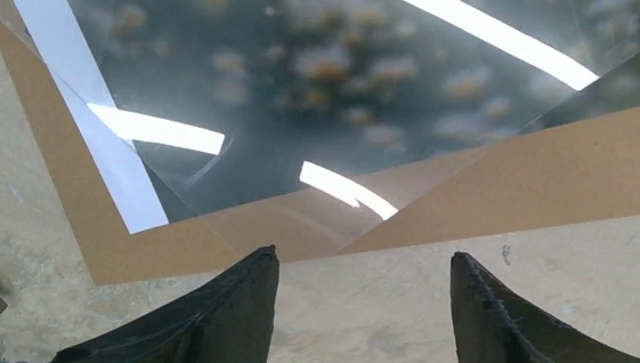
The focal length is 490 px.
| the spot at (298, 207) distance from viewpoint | 216 mm |
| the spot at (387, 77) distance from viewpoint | 191 mm |
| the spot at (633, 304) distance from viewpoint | 244 mm |
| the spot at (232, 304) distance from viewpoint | 105 mm |
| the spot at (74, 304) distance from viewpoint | 242 mm |
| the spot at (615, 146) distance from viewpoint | 202 mm |
